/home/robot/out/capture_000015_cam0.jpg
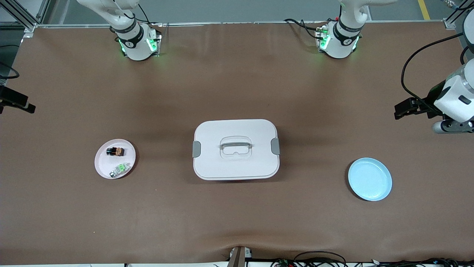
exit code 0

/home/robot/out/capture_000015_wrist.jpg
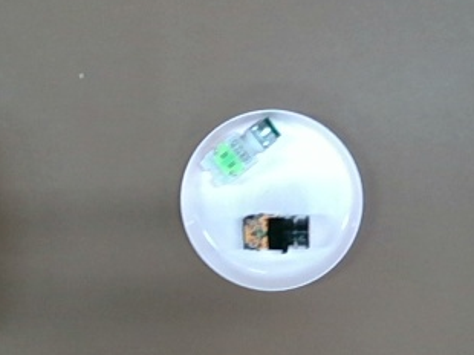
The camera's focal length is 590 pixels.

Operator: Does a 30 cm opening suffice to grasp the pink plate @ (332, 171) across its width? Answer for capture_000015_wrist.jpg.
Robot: Yes
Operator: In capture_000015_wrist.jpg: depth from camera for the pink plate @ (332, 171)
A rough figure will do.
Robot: Roughly 61 cm
